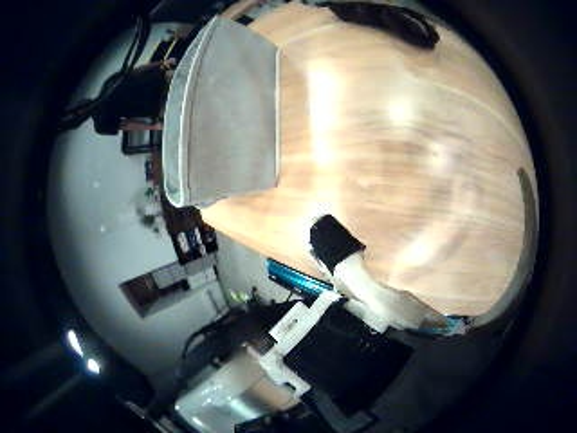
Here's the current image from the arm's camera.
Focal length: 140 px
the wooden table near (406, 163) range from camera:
12.0 cm
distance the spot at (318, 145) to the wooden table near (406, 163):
12.0 cm
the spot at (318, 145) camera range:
18.2 cm
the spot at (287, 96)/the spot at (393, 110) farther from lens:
the spot at (287, 96)
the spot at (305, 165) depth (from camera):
20.2 cm
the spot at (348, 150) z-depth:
15.9 cm
